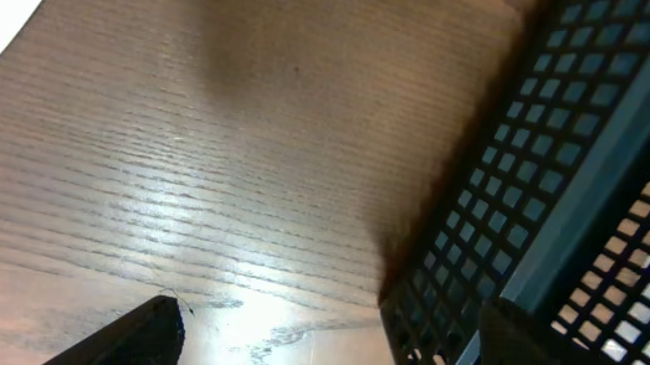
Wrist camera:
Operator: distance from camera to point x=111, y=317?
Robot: Approximately 0.210 m.
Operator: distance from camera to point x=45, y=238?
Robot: Approximately 0.192 m.
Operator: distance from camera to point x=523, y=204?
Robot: Approximately 0.160 m.
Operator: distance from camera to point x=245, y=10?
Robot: Approximately 0.178 m.
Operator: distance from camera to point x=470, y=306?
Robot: Approximately 0.164 m.
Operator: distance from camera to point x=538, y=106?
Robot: Approximately 0.176 m.
